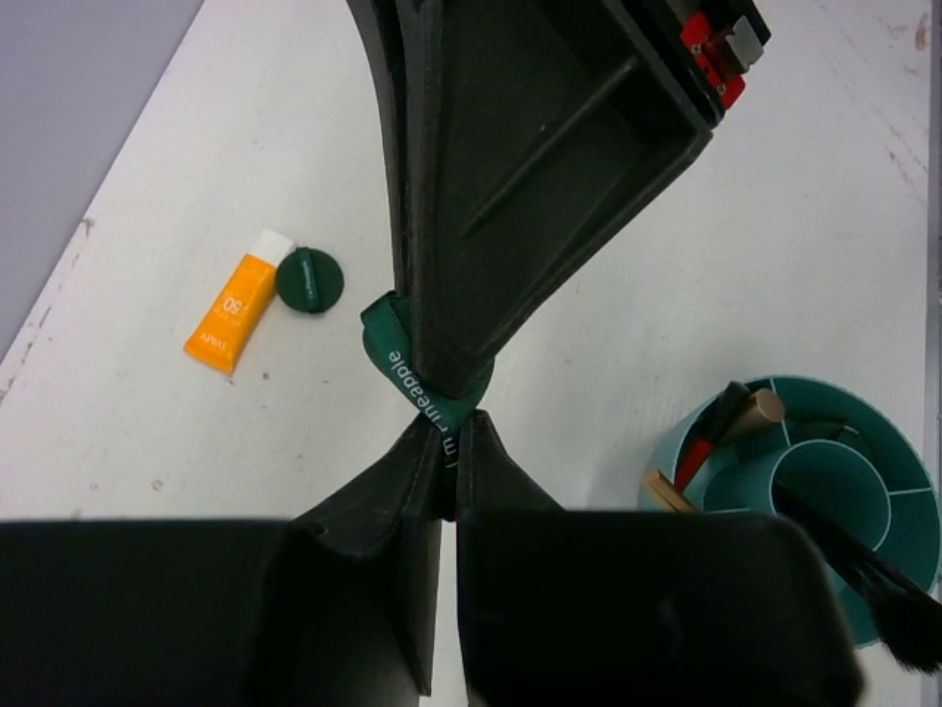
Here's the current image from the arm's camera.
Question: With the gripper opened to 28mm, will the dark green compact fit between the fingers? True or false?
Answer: False

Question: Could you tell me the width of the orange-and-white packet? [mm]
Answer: 34mm

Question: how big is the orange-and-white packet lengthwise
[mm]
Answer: 116mm

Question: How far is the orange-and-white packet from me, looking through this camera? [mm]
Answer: 437mm

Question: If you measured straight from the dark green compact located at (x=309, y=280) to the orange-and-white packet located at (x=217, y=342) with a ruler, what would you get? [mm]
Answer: 84mm

